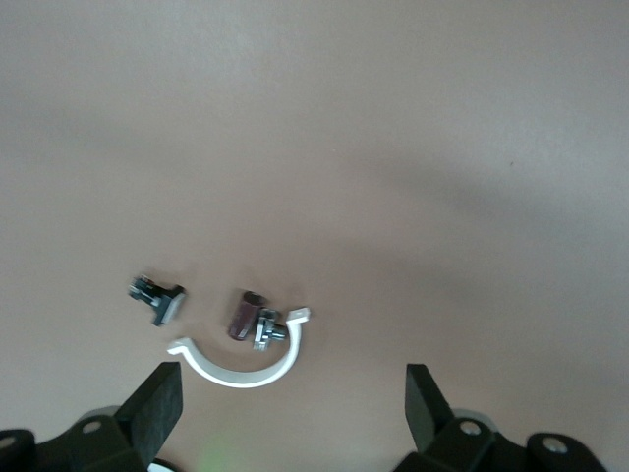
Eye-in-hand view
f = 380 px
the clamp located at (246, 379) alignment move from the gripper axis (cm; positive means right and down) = -9, 17
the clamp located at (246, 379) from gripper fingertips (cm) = 41
